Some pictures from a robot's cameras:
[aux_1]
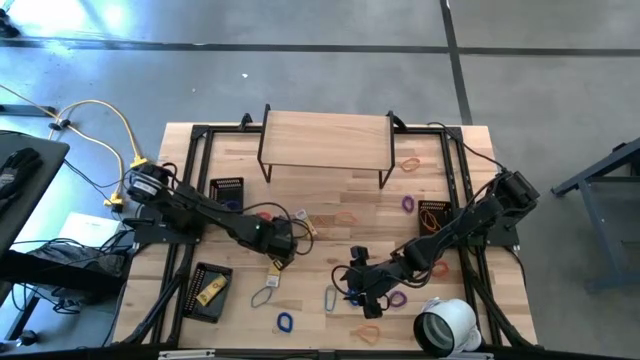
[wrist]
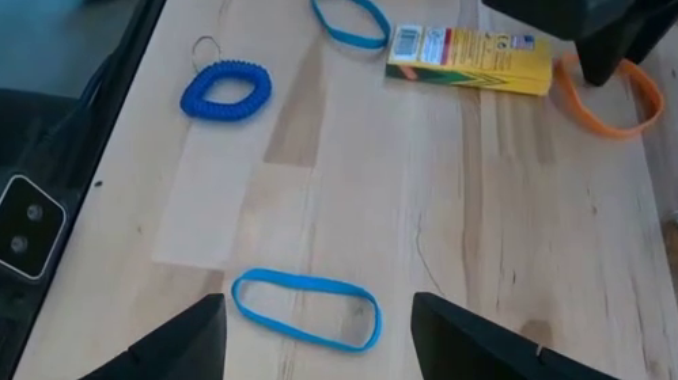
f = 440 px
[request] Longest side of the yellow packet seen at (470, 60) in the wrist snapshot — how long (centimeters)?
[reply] approx. 9.4cm
